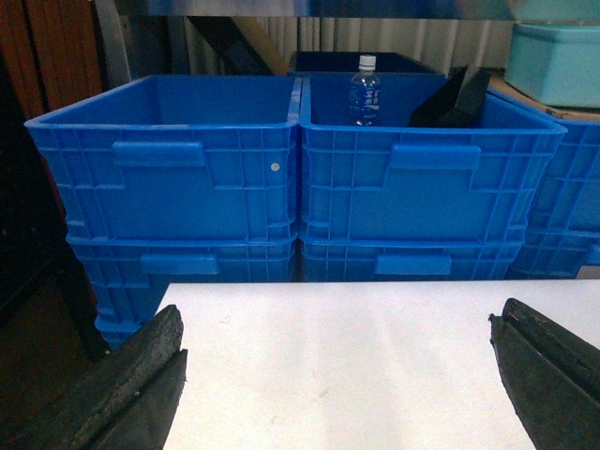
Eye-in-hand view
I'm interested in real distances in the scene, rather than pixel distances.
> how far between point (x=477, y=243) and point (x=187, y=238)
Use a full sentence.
Point (x=477, y=243) and point (x=187, y=238) are 39 cm apart.
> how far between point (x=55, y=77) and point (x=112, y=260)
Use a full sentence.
Point (x=55, y=77) and point (x=112, y=260) are 50 cm apart.
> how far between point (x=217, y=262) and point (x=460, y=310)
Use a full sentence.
Point (x=217, y=262) and point (x=460, y=310) are 32 cm apart.
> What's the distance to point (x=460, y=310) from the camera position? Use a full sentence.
The camera depth at point (x=460, y=310) is 47 cm.
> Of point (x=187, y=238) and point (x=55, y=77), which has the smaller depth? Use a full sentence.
Of point (x=55, y=77) and point (x=187, y=238), the one nearer the lens is point (x=187, y=238).
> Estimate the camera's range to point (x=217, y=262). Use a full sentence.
Relative to the camera, point (x=217, y=262) sits at a depth of 51 cm.
